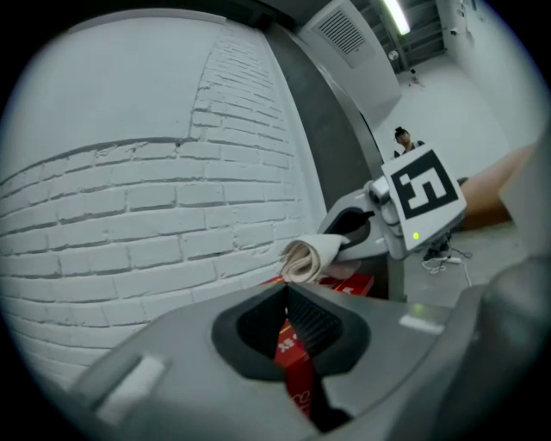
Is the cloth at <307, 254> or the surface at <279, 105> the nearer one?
The cloth at <307, 254>

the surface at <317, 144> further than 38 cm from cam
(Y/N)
Y

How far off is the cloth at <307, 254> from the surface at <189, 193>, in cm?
30.0 cm

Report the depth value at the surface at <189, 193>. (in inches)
10.9 in

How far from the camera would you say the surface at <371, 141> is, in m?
0.501 m

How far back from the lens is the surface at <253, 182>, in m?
0.381 m

